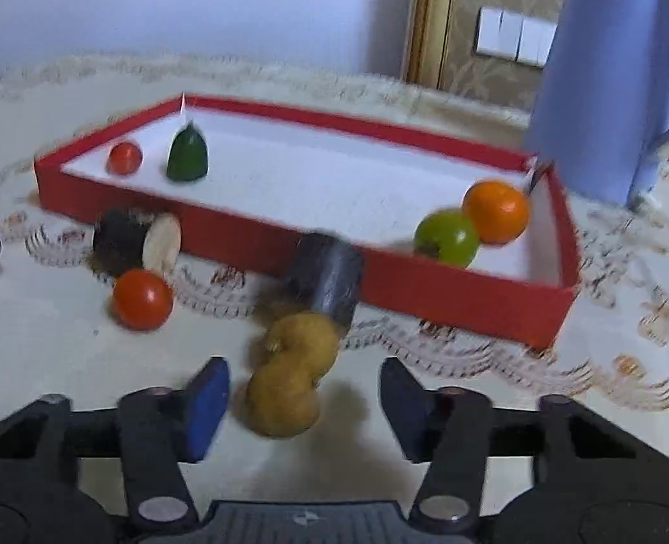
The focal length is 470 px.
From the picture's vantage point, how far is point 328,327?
7.18 inches

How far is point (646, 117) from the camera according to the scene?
1.135ft

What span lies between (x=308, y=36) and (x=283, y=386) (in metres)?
0.962

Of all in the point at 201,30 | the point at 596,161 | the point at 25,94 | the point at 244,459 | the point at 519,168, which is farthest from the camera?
the point at 201,30

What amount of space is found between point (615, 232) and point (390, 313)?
0.763ft

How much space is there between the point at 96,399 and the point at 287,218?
165mm

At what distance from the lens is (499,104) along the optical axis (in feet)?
2.977

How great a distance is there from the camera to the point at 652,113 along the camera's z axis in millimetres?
342

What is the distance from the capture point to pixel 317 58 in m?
0.973

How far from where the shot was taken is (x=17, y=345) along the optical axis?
17.6cm

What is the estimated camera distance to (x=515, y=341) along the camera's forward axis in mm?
220

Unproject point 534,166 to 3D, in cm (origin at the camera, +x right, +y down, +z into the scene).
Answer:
(15.9, -8.2, 35.0)

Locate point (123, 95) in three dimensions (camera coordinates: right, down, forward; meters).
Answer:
(-0.253, -0.213, 0.511)

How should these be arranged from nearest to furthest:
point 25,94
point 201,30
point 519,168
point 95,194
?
point 95,194, point 519,168, point 25,94, point 201,30

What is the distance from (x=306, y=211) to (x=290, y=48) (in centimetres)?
80.3

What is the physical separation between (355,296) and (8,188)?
0.273m

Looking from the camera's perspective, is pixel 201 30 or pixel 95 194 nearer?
pixel 95 194

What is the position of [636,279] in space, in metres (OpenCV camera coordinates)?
(0.207, 0.007, 0.281)

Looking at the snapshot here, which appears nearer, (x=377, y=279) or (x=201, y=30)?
(x=377, y=279)

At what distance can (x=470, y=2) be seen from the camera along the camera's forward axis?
801mm

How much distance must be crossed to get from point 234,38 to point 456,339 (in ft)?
3.147

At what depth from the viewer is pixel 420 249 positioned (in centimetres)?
24.8

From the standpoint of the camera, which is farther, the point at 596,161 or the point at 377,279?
the point at 596,161
